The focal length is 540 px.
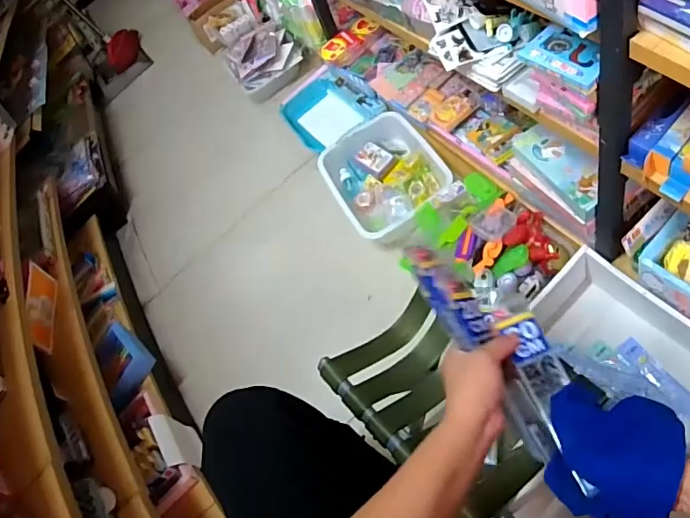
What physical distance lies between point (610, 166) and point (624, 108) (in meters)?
0.110

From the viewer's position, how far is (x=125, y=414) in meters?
1.000

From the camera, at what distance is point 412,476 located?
1.338ft

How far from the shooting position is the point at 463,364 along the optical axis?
0.474 m

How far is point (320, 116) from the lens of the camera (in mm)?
1432

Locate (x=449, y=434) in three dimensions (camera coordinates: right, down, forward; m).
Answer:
(0.078, 0.147, 0.432)

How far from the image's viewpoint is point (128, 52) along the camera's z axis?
7.469ft

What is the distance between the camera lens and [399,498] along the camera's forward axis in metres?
0.396

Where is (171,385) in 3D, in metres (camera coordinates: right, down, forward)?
(-0.424, 0.293, 1.202)

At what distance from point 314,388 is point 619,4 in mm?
865

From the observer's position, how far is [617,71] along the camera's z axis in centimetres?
51.4

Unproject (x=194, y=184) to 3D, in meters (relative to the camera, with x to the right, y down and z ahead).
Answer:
(-0.451, -0.195, 1.537)

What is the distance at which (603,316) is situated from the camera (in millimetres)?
918

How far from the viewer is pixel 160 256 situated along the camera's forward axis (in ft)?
4.751
